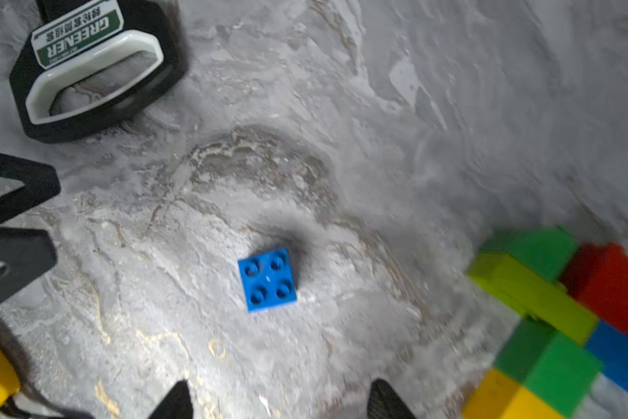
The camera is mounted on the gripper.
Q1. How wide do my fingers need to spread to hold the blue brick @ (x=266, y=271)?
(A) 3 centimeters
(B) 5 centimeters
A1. A

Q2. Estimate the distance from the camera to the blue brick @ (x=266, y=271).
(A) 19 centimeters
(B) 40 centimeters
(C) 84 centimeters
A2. A

